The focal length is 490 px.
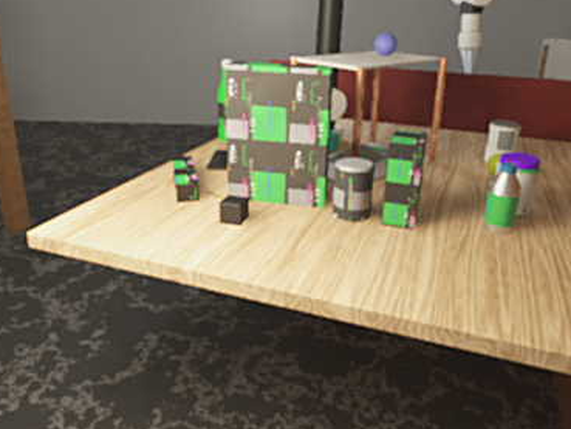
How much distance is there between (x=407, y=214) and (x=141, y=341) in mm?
1020

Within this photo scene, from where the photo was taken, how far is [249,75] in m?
0.916

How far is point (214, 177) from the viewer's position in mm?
1153

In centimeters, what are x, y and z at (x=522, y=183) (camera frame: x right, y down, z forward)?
(46.2, -6.3, 93.8)

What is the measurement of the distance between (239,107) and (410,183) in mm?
360

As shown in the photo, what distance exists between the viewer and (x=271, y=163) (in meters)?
0.980

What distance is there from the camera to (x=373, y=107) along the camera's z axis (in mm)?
1381

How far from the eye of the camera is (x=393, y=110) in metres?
1.671

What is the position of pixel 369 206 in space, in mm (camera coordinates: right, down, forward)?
(160, -18, 930)

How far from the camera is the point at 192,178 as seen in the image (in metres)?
1.025

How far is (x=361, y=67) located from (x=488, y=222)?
395 millimetres

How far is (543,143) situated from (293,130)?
959 mm

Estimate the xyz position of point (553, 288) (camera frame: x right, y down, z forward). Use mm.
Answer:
(403, 109, 736)

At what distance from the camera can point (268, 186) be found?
1.002 meters

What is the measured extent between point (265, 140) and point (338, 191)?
0.179m

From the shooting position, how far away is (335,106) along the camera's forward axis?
139.1 cm

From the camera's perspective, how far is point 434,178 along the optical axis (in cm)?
117.0

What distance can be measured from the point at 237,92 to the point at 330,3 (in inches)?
20.86
